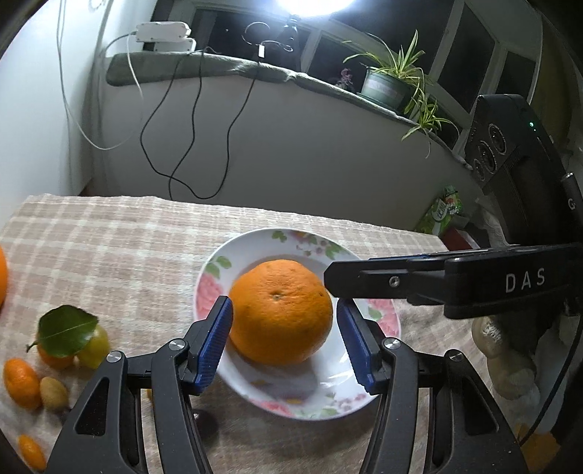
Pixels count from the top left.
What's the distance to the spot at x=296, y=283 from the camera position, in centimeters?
13.9 cm
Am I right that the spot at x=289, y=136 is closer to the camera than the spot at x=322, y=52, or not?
yes
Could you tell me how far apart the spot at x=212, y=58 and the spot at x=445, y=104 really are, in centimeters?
172.8 cm
